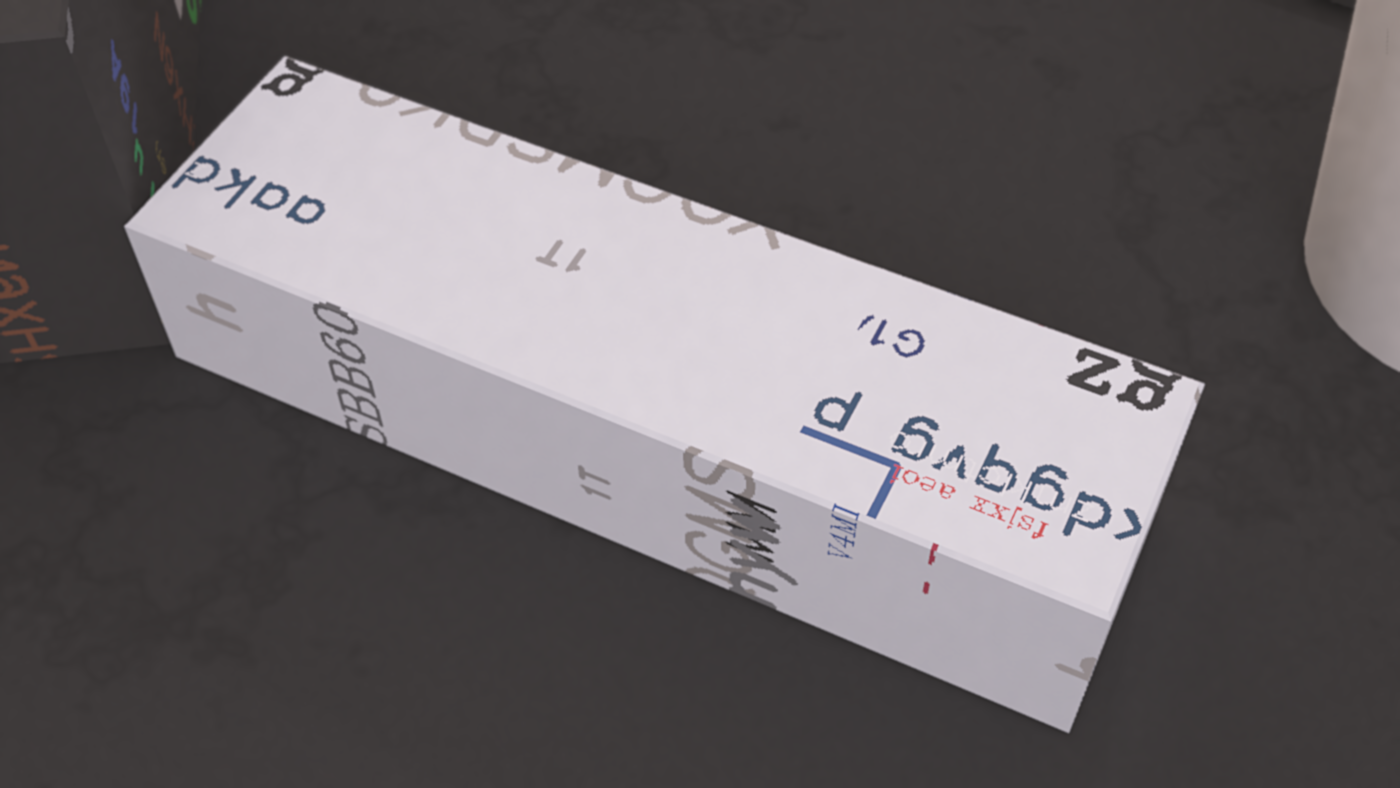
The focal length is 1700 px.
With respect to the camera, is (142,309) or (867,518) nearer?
(867,518)

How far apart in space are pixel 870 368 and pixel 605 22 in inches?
5.55

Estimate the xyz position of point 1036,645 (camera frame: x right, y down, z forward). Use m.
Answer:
(0.051, 0.038, 0.259)

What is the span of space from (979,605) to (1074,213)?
4.51 inches

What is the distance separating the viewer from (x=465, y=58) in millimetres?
372

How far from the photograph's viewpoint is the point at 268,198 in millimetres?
295

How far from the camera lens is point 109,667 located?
28.2 cm

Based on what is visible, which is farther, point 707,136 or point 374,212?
point 707,136

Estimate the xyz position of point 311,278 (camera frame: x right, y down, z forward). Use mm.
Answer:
(-65, -19, 284)

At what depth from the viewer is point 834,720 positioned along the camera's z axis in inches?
10.86

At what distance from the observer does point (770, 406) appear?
26.7 cm

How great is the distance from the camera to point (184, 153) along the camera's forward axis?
34.4 centimetres

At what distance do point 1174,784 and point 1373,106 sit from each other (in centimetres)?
11.8

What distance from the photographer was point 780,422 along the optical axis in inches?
10.45

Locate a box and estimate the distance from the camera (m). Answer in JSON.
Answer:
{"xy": [674, 379], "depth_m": 0.271}

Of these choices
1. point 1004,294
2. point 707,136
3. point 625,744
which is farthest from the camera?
point 707,136

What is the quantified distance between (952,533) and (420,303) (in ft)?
0.31

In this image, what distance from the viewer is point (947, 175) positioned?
0.35 m
